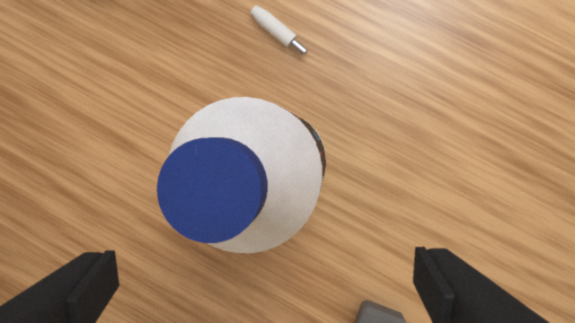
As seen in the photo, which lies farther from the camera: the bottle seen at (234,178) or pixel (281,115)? Looking at the bottle seen at (234,178) and pixel (281,115), the one further back is pixel (281,115).
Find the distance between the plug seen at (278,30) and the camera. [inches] The plug seen at (278,30) is at a depth of 10.8 in.
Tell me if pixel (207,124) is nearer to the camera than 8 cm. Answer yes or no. no
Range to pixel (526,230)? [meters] Pixel (526,230) lies at roughly 0.274 m from the camera.
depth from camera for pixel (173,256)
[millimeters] Measured from the camera, pixel (173,256) is 297 mm away.
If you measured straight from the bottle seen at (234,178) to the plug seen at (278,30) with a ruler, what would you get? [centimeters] A string stretched from the bottle seen at (234,178) to the plug seen at (278,30) would measure 16.6 cm.
